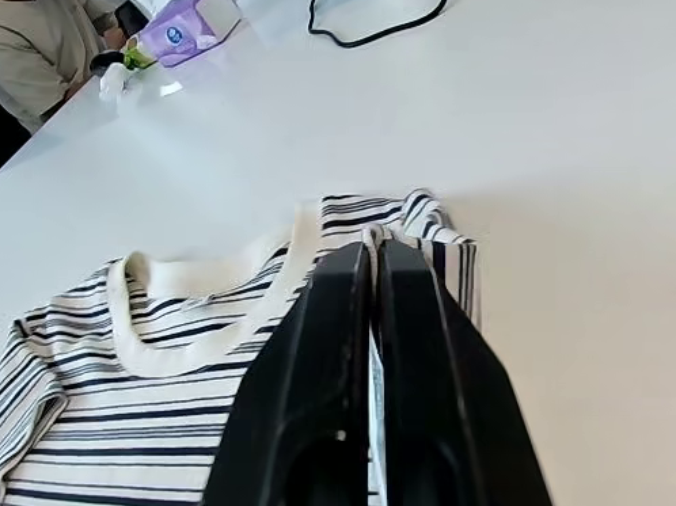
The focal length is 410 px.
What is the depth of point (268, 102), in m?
0.426
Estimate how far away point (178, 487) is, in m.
0.181
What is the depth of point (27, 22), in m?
1.085
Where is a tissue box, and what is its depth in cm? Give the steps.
Pixel: (196, 22)
Edges: (143, 48), (234, 2)
Size in pixels = sqrt((234 - 143)**2 + (48 - 2)**2) = 102 px
Physical size ~ 15.7 cm
Depth = focal length * physical size / size in pixels = 410 * 15.7 / 102 = 63.1 cm
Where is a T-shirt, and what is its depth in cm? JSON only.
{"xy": [99, 422], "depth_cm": 22.1}
